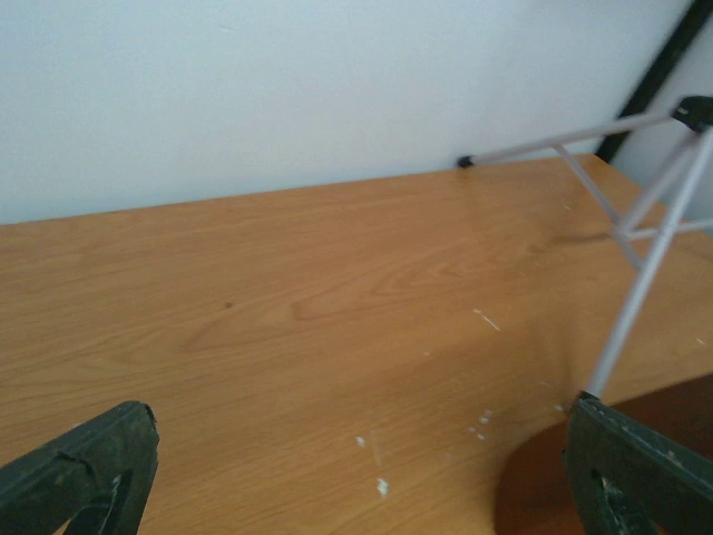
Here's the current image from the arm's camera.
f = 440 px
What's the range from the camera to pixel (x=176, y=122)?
around 18.2 inches

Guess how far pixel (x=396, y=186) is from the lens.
around 24.8 inches

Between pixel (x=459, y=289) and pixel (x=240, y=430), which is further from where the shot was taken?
pixel (x=459, y=289)

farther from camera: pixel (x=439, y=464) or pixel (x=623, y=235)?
pixel (x=623, y=235)

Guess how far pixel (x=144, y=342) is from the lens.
around 15.0 inches

